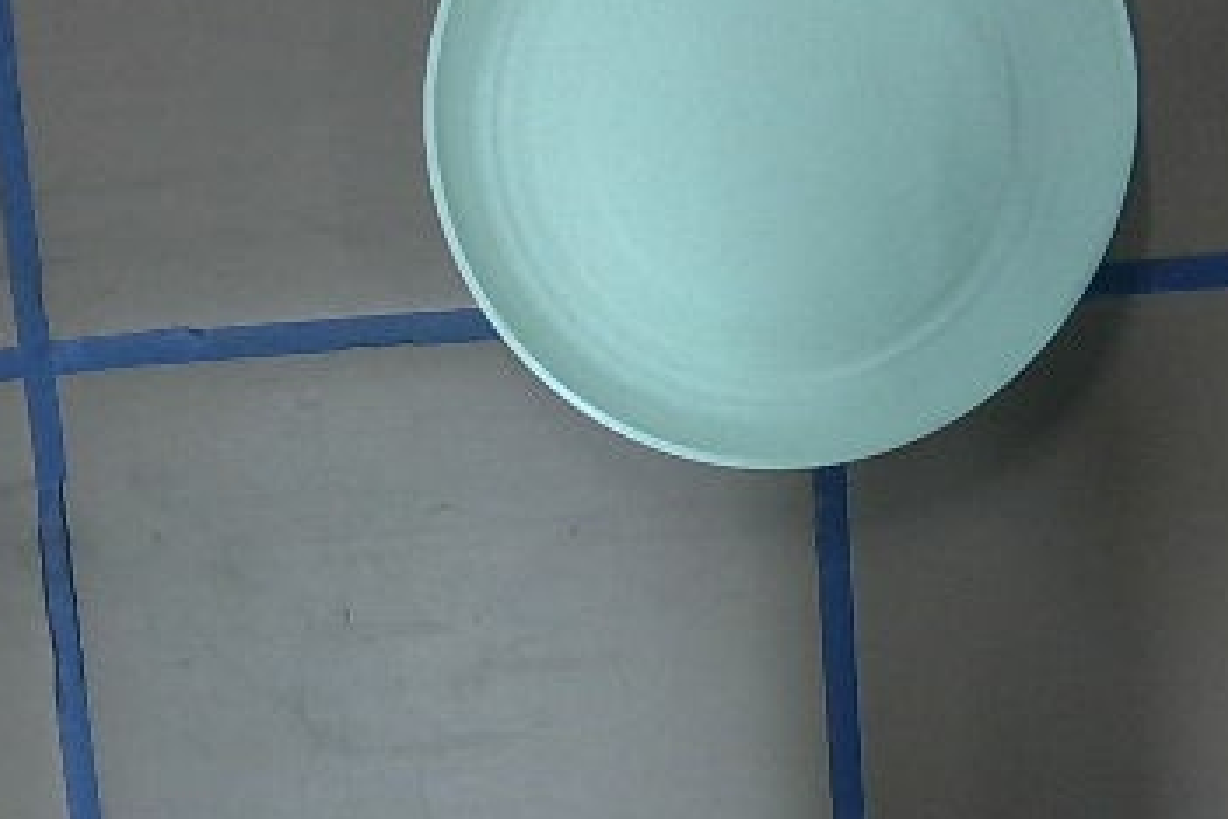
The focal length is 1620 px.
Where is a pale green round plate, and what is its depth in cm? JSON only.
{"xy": [778, 99], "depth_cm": 47.6}
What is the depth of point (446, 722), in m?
0.507
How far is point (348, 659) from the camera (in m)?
0.506
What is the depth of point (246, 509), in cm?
50.2
